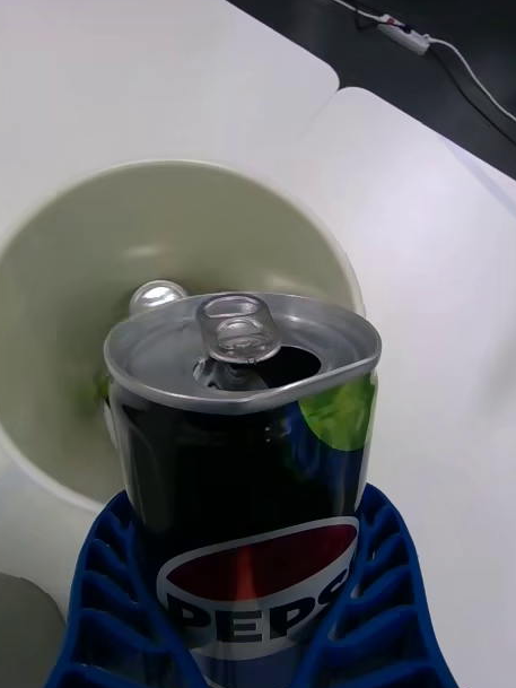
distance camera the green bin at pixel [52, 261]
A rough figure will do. The green bin at pixel [52, 261] sits 27 cm from the camera.
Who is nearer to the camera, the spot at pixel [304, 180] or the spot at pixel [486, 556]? Of the spot at pixel [304, 180] and the spot at pixel [486, 556], the one in front from the camera's view is the spot at pixel [486, 556].
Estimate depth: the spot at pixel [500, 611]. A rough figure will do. The spot at pixel [500, 611] has a depth from the camera of 42 cm.
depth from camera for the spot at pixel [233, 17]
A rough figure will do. The distance from the camera to the spot at pixel [233, 17] is 64 cm.
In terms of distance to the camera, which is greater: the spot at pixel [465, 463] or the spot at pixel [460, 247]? Depth comparison of the spot at pixel [465, 463] and the spot at pixel [460, 247]: the farther is the spot at pixel [460, 247].
